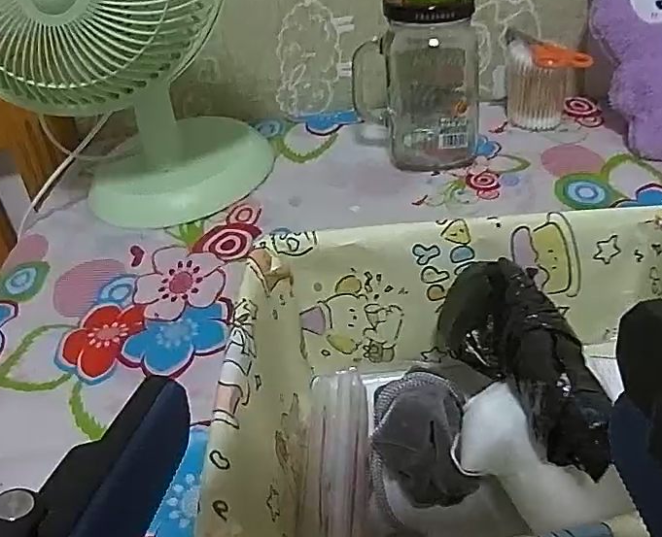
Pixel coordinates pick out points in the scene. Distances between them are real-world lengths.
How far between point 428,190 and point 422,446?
27.6 centimetres

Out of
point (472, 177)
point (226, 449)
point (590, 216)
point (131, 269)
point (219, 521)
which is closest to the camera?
point (219, 521)

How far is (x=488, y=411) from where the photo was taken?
21.9cm

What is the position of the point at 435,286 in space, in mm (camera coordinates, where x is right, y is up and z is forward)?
(47, -9, 267)

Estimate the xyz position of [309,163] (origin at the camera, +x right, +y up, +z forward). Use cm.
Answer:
(-1.9, 9.1, 51.6)

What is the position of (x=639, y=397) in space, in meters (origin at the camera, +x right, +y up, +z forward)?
(0.050, -0.022, 0.088)

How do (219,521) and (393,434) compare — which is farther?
(393,434)

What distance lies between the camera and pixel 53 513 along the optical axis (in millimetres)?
77

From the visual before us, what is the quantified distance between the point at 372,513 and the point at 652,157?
15.50 inches

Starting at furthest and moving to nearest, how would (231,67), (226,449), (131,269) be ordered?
1. (231,67)
2. (131,269)
3. (226,449)

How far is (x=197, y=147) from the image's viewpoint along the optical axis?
51.8cm

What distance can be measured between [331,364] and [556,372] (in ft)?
0.427

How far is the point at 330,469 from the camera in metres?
0.251

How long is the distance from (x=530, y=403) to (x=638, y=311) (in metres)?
0.123

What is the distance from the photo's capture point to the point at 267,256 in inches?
10.13

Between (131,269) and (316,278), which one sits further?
(131,269)

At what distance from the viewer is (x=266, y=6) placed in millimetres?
535

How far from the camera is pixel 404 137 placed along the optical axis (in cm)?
46.5

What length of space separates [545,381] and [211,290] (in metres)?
0.253

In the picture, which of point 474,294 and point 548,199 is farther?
point 548,199

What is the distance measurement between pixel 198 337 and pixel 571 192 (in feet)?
0.963

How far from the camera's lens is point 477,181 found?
1.523ft

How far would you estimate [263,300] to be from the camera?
246 millimetres
